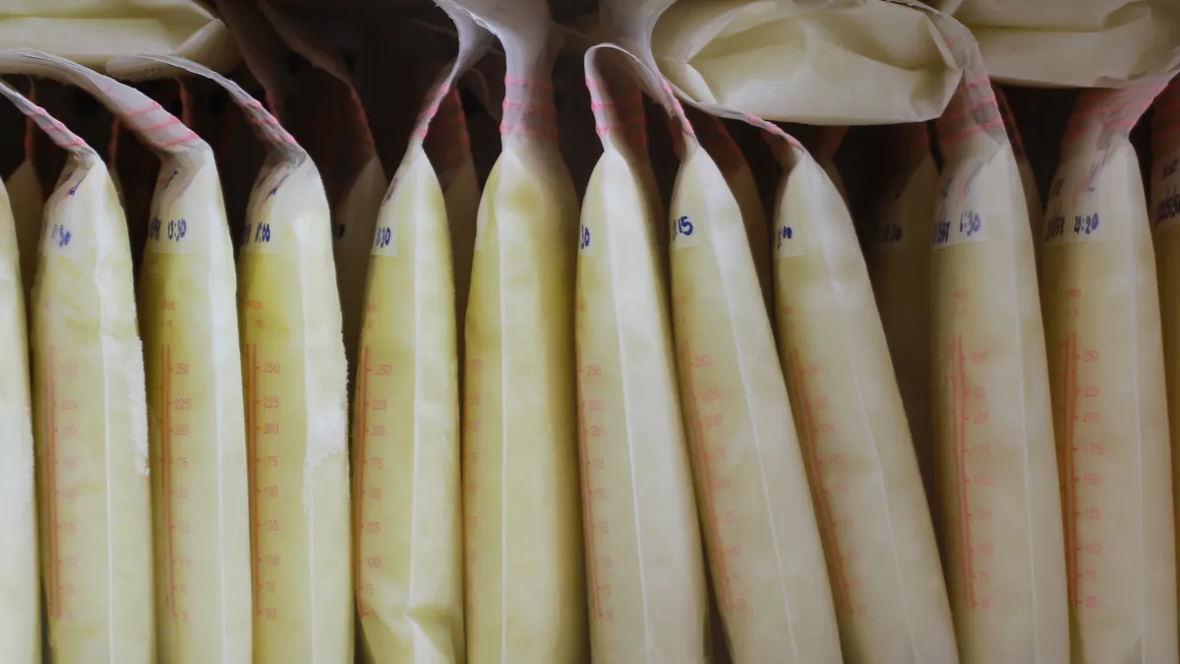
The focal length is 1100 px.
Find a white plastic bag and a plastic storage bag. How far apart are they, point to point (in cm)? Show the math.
White plastic bag: at (631, 407), depth ≈ 29.6 cm
Plastic storage bag: at (193, 388), depth ≈ 28.9 cm
Difference across the image ≈ 11.5 cm
Depth difference = 29.6 − 28.9 = 0.7 cm
Total distance = √(difference across the image² + depth difference²) = √(11.5² + 0.7²) = 11.5 cm
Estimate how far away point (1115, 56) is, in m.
0.321
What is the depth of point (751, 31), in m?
0.317
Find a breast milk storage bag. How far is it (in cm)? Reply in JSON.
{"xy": [413, 405], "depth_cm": 30.0}
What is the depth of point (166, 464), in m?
0.295
